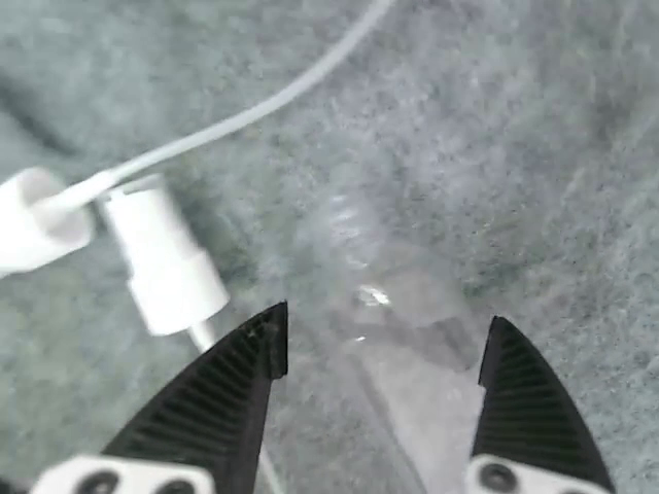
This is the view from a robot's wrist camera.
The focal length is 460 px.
The camera sees pixel (469,401) at a depth of 0.178 meters.
The camera is separated from pixel (334,180) by 0.150 meters.
The camera is separated from pixel (587,444) by 0.082 meters.
